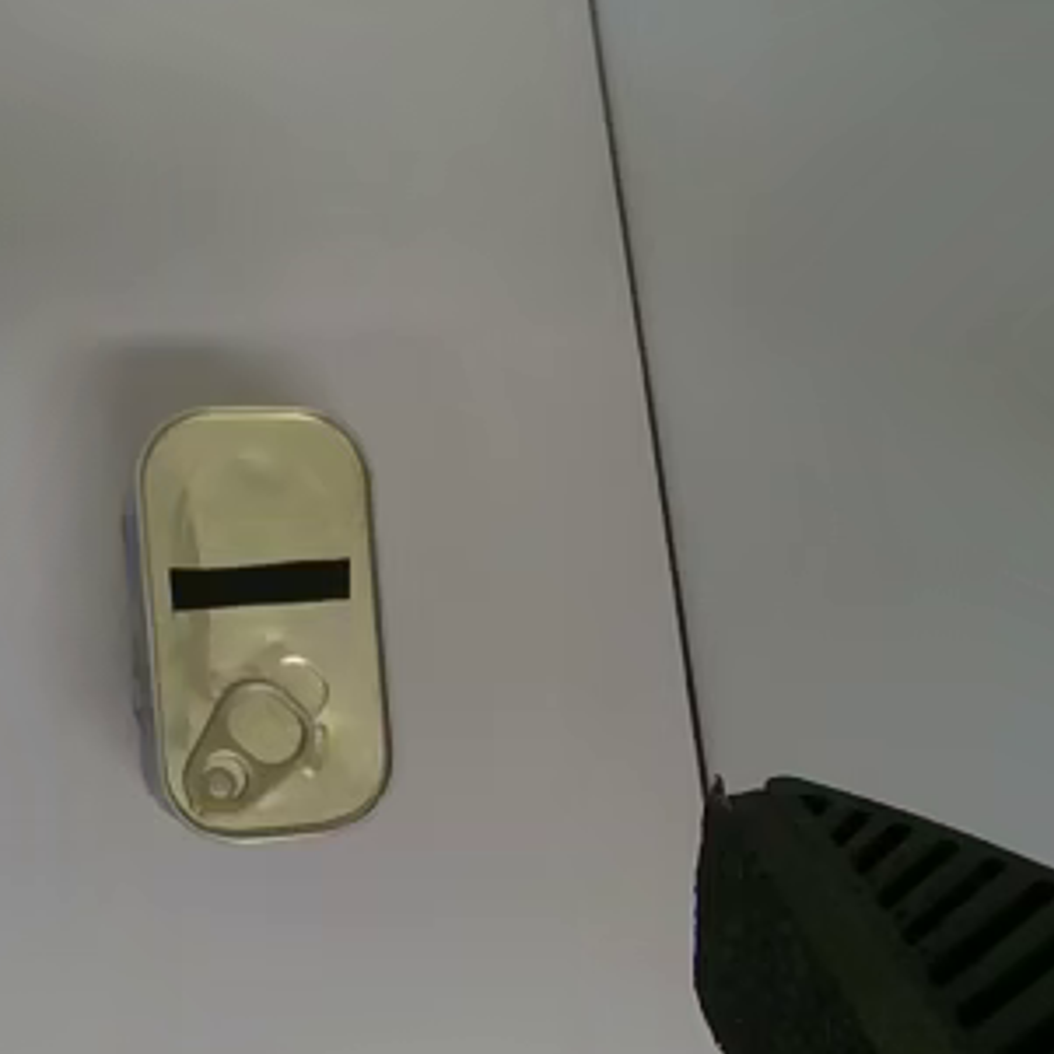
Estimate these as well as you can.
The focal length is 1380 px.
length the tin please 9.9 centimetres, roughly.
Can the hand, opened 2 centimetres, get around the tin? no
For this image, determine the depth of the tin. Roughly 32.2 centimetres.
